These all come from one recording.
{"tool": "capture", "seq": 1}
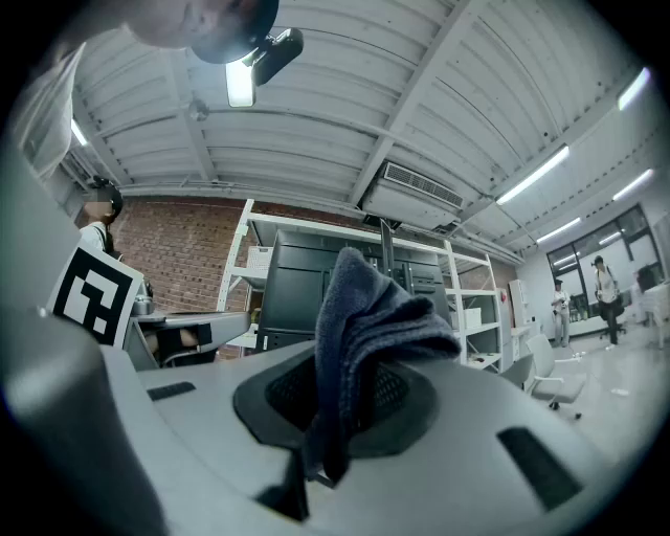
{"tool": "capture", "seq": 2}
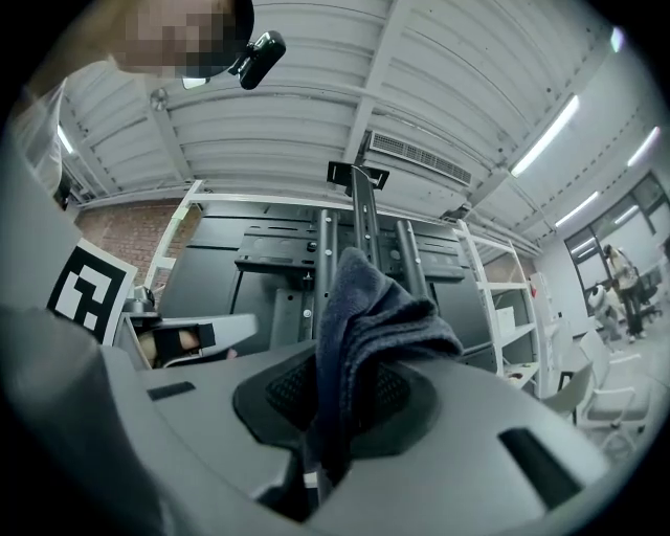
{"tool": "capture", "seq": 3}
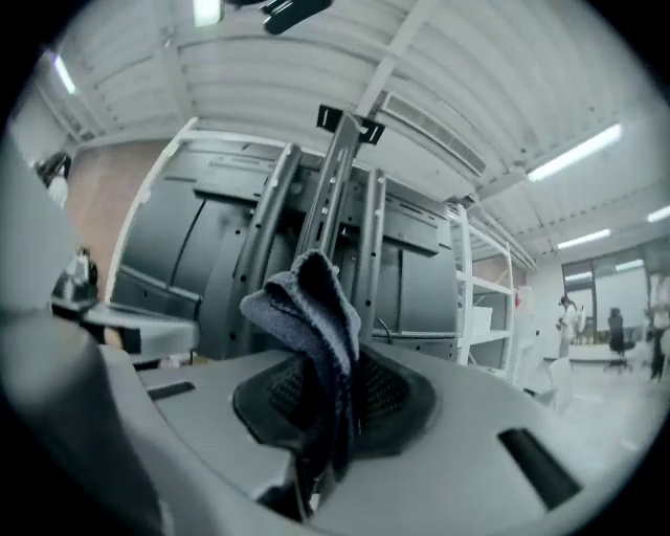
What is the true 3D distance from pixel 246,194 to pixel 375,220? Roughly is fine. 29 cm
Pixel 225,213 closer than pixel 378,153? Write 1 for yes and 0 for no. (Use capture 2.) 1
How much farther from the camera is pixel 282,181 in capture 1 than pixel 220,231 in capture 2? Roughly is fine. 151 cm
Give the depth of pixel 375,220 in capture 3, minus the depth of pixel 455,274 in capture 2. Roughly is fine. -11 cm
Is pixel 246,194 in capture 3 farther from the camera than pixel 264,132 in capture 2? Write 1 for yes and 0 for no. 0
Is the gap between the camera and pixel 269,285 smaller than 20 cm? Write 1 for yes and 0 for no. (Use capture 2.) 0
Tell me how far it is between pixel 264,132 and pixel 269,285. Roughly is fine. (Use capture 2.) 170 cm
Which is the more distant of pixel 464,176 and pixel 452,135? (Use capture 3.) pixel 464,176
